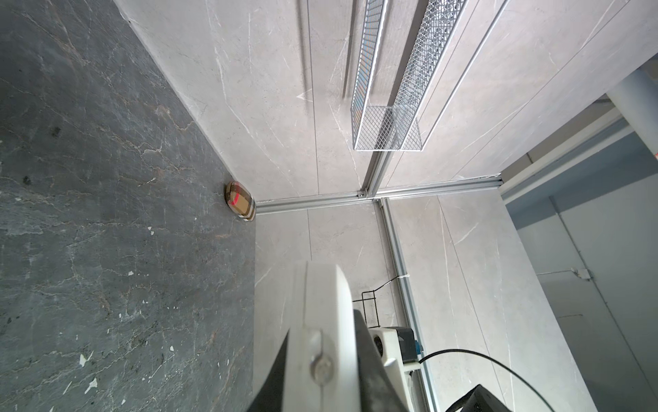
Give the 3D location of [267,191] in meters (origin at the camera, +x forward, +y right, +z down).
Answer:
(0.771, -0.205, -0.013)

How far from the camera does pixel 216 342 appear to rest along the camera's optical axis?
427 mm

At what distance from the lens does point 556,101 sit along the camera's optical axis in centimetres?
55.8

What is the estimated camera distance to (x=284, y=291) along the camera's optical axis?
2.480 ft

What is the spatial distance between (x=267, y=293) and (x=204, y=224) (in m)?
0.410

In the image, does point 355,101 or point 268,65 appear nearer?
point 268,65

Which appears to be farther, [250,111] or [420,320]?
[420,320]

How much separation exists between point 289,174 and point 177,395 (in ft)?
1.658

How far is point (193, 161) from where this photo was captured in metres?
0.404

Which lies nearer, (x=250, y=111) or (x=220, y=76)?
(x=220, y=76)

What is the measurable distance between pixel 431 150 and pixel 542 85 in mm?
260

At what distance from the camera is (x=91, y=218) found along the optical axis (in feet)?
0.693

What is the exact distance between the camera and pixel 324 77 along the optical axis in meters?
0.423

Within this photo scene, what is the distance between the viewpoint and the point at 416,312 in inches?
28.04

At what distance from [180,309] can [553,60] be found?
77.4cm

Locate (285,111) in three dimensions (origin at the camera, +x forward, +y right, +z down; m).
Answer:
(0.480, -0.089, -0.164)

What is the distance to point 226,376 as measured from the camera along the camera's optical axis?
454 millimetres
